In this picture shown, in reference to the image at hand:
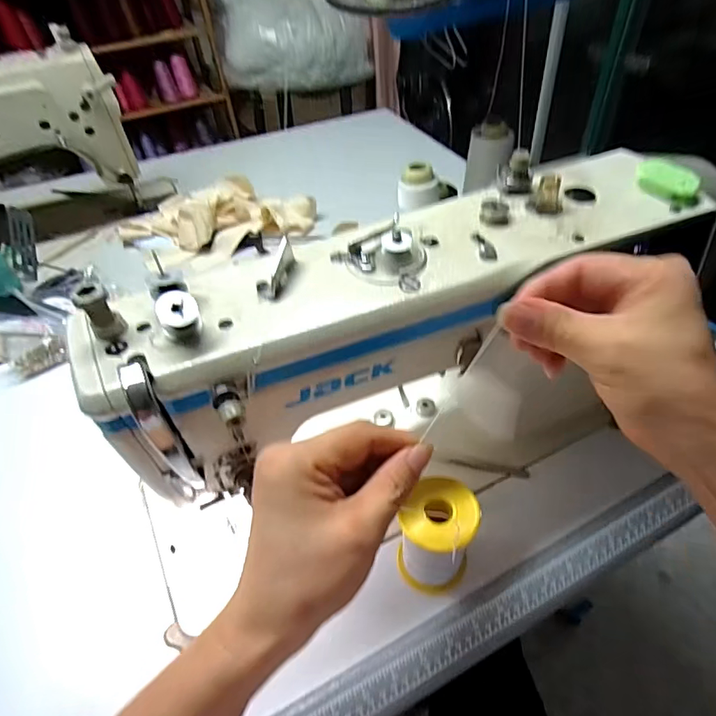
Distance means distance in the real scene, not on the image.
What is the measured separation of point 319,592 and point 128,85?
1.69 m

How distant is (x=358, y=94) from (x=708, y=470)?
5.534ft

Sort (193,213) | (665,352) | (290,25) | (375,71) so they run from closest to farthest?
(665,352), (193,213), (290,25), (375,71)

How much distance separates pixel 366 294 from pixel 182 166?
806 millimetres

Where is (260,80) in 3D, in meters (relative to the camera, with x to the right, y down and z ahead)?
(-0.268, -0.781, 1.486)

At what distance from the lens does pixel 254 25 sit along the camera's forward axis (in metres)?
1.50

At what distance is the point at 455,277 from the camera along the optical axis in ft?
0.99

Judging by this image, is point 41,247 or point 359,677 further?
point 41,247

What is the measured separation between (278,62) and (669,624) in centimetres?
178.0

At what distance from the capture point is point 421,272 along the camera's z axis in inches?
11.96

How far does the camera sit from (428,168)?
0.52 meters

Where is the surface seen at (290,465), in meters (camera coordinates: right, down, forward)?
(-0.029, 0.050, 0.209)

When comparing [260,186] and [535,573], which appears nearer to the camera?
[535,573]

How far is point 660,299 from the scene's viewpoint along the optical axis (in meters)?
0.21

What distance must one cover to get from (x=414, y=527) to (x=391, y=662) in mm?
118

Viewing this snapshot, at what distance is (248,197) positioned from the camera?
0.84 metres

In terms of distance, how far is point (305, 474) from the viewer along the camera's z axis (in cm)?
21.1

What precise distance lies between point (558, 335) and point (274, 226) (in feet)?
2.00

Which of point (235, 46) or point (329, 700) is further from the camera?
point (235, 46)

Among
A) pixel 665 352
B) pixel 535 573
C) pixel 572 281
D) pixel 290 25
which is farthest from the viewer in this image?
pixel 290 25

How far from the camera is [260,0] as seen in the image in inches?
57.74

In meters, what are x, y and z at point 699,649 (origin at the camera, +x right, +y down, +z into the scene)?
(0.753, 0.643, 0.889)

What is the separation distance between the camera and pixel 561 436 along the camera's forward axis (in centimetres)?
45.0
